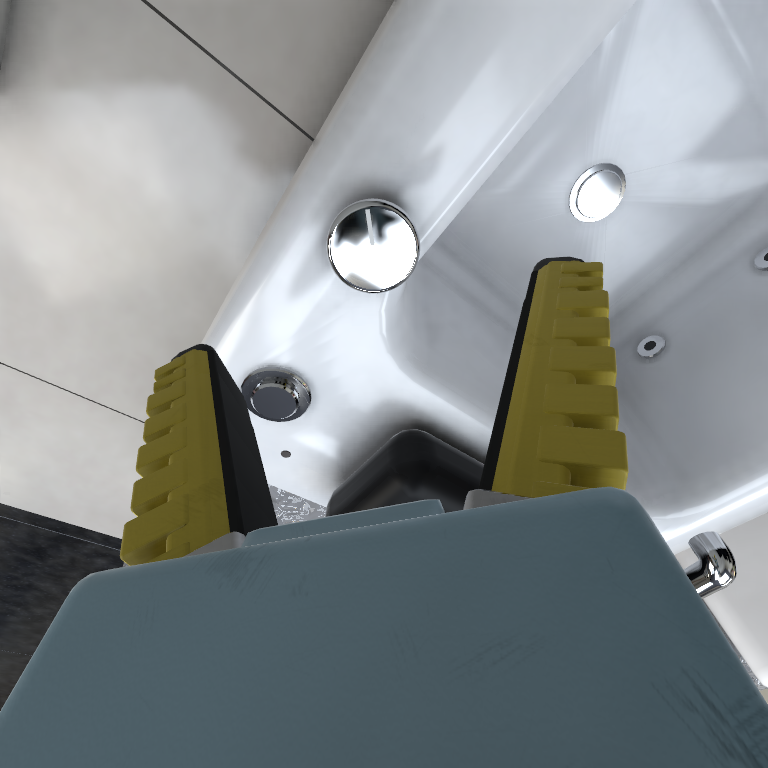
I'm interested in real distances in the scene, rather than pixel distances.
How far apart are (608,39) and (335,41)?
287mm

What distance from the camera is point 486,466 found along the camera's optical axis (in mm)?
71

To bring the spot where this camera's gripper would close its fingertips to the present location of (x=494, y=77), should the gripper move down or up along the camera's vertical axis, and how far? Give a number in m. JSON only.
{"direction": "up", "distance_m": 0.118}

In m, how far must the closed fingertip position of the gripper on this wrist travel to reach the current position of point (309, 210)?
0.104

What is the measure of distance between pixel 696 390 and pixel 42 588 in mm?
1676

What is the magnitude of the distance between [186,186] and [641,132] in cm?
54.6

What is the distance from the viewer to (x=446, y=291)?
0.428m

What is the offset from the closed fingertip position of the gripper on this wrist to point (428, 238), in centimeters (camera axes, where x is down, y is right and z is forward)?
(-6.4, 2.8, 7.8)

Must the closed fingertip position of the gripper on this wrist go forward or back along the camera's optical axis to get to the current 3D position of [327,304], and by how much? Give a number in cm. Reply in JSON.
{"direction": "forward", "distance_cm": 9.8}

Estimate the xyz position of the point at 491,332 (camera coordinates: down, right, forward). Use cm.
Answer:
(-5.7, 11.8, 43.9)

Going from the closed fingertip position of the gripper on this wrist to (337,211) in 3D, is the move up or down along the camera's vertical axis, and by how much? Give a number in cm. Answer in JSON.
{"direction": "up", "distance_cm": 7.3}

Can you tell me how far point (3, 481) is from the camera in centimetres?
89.8

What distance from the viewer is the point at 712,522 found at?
15.65 inches

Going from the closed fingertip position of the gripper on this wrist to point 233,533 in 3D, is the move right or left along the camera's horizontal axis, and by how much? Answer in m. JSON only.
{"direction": "left", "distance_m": 0.022}

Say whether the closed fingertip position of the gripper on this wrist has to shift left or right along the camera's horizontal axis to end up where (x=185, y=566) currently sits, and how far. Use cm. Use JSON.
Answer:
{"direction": "left", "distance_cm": 2.4}

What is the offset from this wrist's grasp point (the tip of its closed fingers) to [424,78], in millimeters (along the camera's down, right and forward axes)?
(-117, 21, 33)

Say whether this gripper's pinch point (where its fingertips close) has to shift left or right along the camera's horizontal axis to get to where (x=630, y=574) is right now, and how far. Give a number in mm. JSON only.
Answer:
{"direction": "right", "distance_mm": 28}

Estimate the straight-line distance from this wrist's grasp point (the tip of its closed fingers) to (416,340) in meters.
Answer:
0.153

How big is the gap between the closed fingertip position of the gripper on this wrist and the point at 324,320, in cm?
11.2

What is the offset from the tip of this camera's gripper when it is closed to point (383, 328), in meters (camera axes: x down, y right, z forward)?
(-0.019, 0.003, 0.111)
